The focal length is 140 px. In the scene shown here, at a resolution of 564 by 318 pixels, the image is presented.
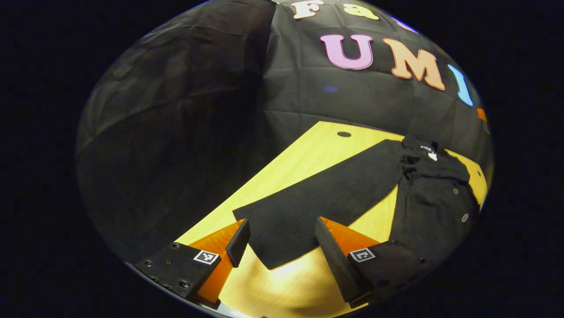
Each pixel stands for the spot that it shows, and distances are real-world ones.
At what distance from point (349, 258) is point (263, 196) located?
170 millimetres

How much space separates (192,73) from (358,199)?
0.63 metres

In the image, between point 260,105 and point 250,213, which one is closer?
point 250,213

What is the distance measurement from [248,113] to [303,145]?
1.597 feet

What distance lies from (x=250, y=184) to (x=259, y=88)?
72.9 centimetres

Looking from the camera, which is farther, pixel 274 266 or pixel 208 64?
pixel 208 64

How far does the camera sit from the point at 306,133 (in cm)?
45.1

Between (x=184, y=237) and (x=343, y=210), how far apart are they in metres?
0.23

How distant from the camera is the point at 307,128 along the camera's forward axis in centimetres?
82.9

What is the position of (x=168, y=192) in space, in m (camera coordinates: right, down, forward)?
(-0.402, 0.127, 0.364)

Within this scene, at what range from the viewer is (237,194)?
21.8cm

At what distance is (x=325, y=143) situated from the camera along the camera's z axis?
37.5 centimetres

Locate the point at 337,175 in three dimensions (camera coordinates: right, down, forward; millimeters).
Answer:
(105, 31, 246)

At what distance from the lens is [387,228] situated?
0.423ft

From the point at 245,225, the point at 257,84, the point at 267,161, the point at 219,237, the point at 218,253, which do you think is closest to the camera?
the point at 218,253

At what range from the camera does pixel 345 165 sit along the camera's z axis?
0.893 feet

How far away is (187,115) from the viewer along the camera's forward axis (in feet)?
1.27

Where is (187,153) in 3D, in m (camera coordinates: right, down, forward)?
(-0.348, -0.030, 0.435)

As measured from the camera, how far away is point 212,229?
15.4cm

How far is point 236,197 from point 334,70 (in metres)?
0.80

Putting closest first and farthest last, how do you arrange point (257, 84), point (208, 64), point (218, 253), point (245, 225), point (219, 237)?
point (218, 253) → point (219, 237) → point (245, 225) → point (208, 64) → point (257, 84)

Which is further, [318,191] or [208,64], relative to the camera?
[208,64]

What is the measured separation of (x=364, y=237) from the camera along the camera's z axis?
8.0 centimetres
